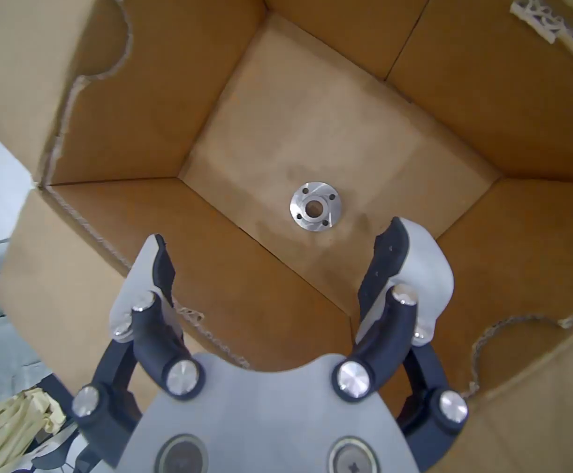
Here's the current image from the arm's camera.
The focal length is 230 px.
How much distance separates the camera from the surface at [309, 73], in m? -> 0.222
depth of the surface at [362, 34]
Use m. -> 0.161
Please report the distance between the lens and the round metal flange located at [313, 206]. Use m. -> 0.253
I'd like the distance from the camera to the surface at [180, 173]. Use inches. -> 11.2
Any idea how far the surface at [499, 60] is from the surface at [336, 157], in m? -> 0.150
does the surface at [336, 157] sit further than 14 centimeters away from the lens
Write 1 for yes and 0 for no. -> 1
